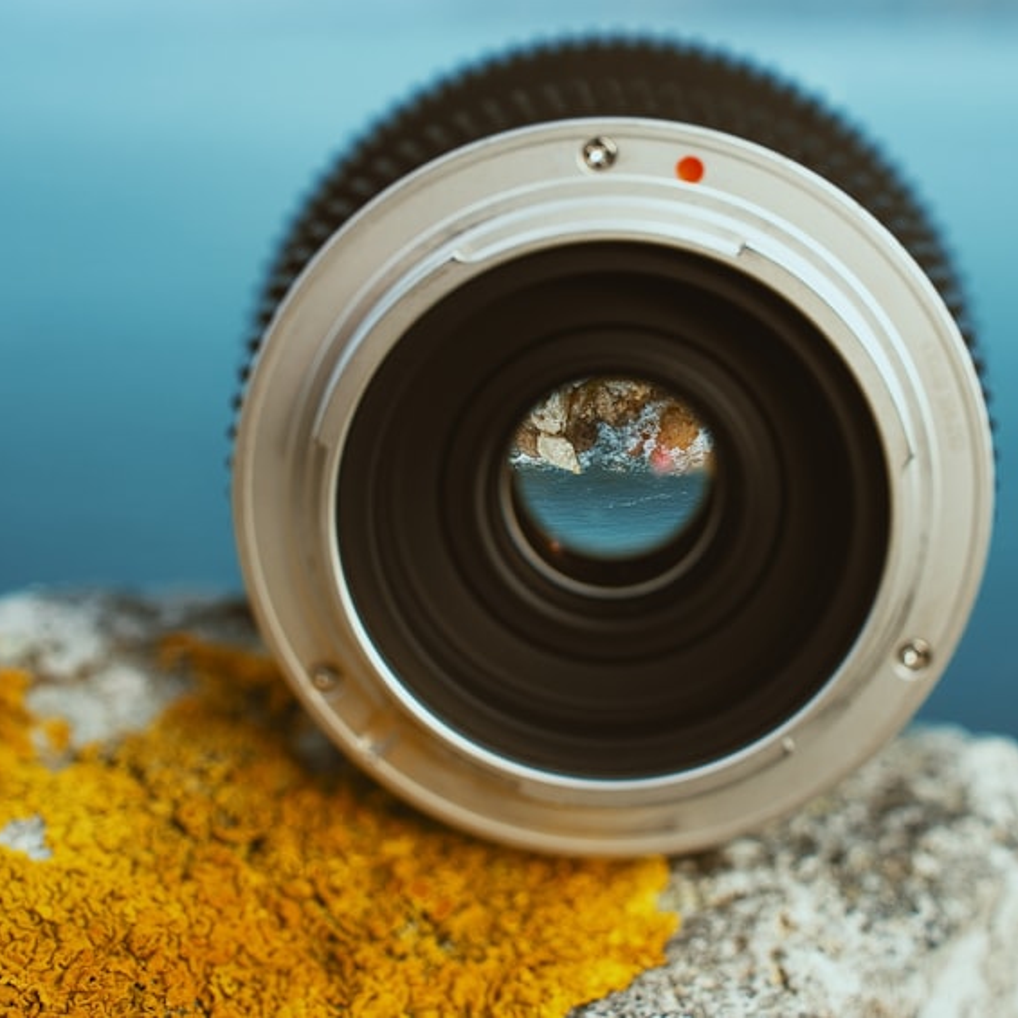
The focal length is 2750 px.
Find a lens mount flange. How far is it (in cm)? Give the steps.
Location: (635, 226)
Endpoints: (240, 555), (975, 377)
Size in the image = sqrt((975 - 240)^2 + (555 - 377)^2) = 756 px
True size: about 6.2 cm
Distance from the camera = focal length * true size / size in the image = 2750 * 6.2 / 756 = 22.6 cm
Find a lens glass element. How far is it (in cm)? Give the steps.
Location: (611, 469)
Endpoints: (510, 481), (712, 454)
Size in the image = sqrt((712 - 510)^2 + (481 - 454)^2) = 204 px
True size: about 1.7 cm
Distance from the camera = focal length * true size / size in the image = 2750 * 1.7 / 204 = 22.9 cm
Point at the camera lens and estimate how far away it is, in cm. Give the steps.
Location: (609, 453)
Endpoints: (602, 849), (624, 42)
Size in the image = sqrt((624 - 602)^2 + (849 - 42)^2) = 807 px
True size: about 6.7 cm
Distance from the camera = focal length * true size / size in the image = 2750 * 6.7 / 807 = 22.8 cm
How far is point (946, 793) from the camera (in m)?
0.256
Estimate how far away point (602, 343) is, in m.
0.226
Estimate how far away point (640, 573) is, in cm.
23.6
